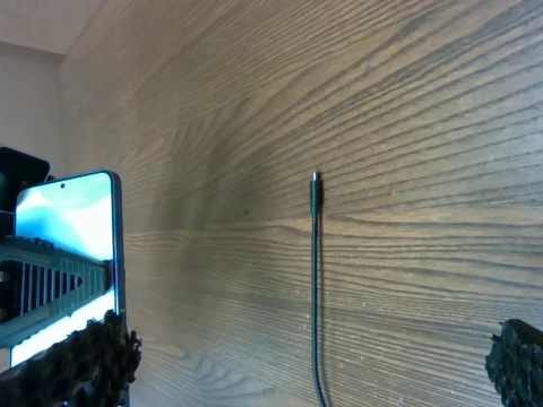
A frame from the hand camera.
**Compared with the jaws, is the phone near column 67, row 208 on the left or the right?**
left

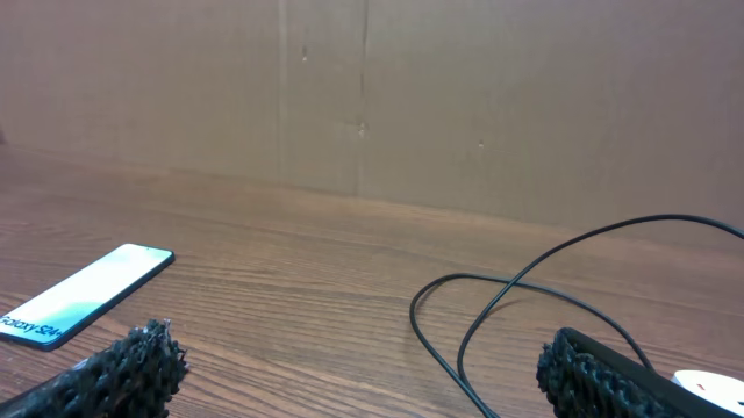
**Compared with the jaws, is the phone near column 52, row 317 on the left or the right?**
left

